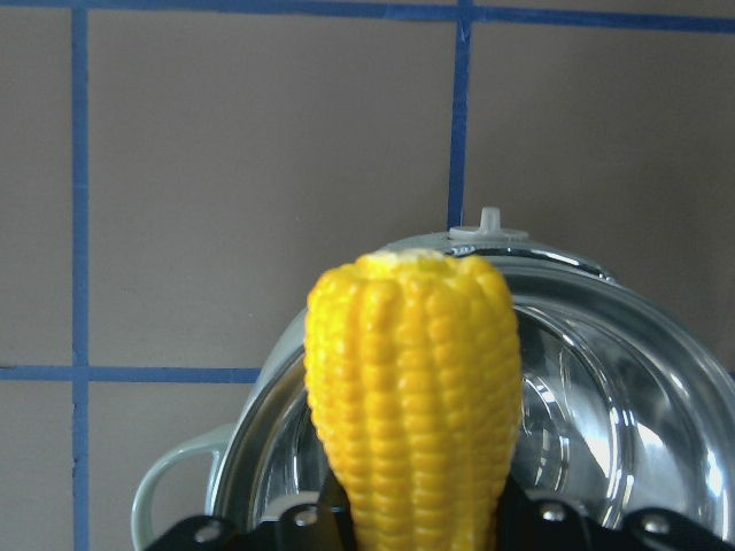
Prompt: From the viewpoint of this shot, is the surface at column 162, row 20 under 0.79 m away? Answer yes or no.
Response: Yes

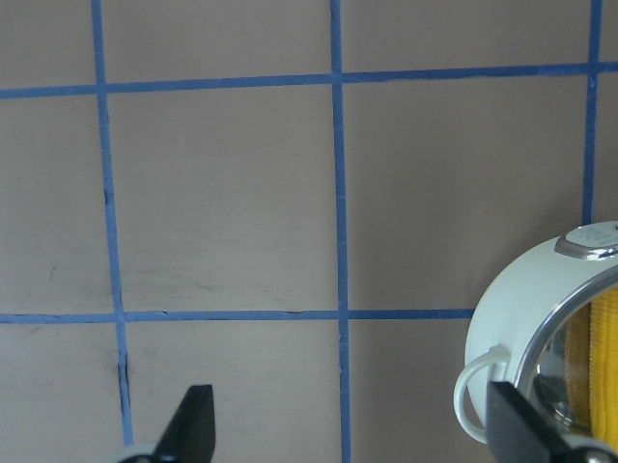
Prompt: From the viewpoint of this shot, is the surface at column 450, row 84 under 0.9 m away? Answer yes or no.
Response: Yes

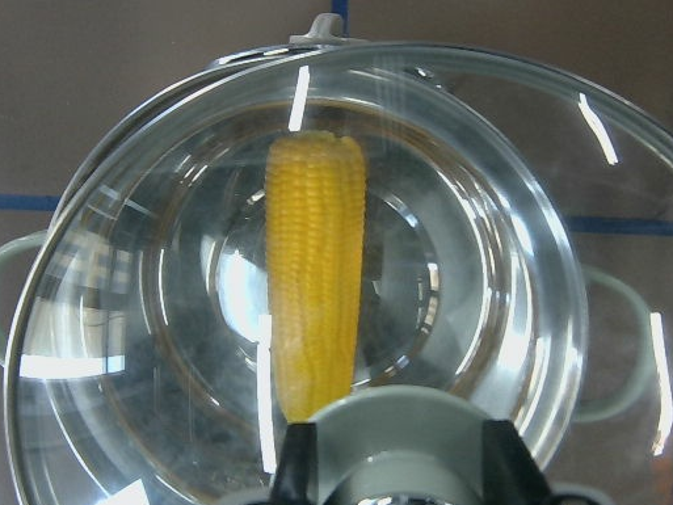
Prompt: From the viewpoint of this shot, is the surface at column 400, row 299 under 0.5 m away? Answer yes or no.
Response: Yes

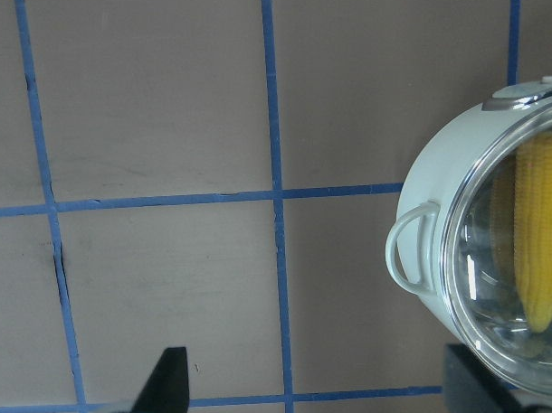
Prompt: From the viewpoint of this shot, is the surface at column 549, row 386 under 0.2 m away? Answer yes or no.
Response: No

